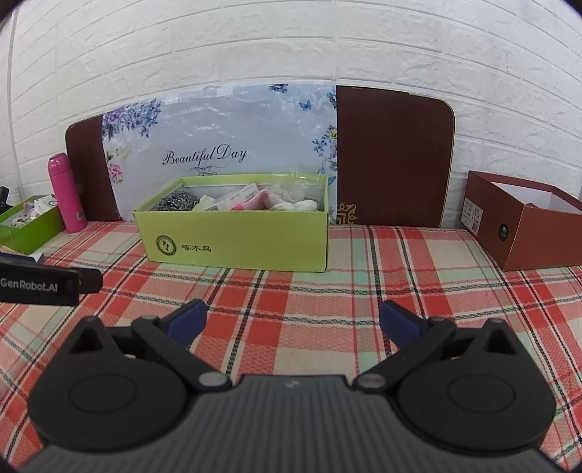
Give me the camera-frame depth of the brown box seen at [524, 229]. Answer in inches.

11

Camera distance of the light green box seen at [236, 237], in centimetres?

34

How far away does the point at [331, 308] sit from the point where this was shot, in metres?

0.30

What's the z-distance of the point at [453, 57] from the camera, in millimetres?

343

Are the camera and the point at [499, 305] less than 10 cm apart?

No.

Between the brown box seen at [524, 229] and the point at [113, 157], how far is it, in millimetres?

760

